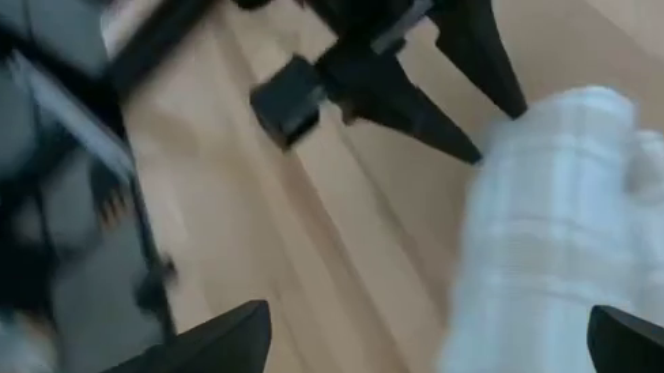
Based on this wrist cam shot, is the towel near (569, 268) left of where the TCP is now?
A. No B. Yes
Answer: A
In the direction the gripper is pointing, how far off is the towel near (569, 268)?
A. 9.6 cm B. 29.1 cm C. 16.7 cm
Answer: A
